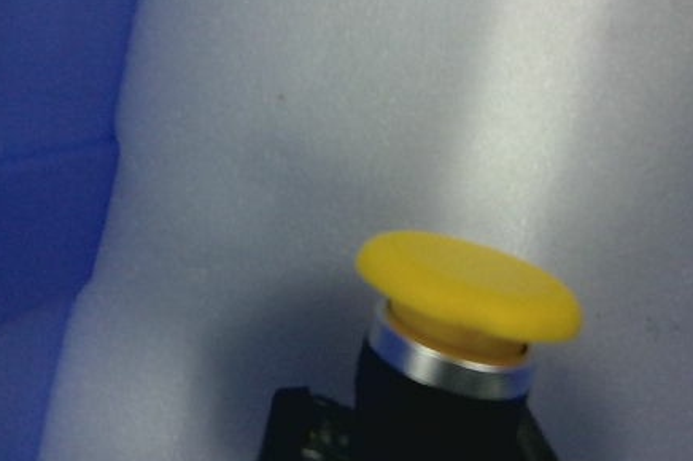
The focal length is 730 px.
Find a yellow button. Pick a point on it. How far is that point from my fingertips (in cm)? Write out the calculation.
Where the fingertips would meet: pixel (397, 439), depth ~ 16.0 cm
Yellow button: pixel (474, 302), depth ~ 12.9 cm
Forward = object depth - fingertip depth = 12.9 - 16.0 = -3.1 cm
Right of the fingertips ~ 1.1 cm
Down from the fingertips ~ -3.6 cm
Distance = sqrt(forward**2 + right**2 + down**2) = sqrt((-3.1)**2 + 1.1**2 + (-3.6)**2) = 4.9 cm
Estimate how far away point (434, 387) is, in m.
0.123
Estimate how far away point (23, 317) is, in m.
0.148
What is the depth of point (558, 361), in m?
0.162
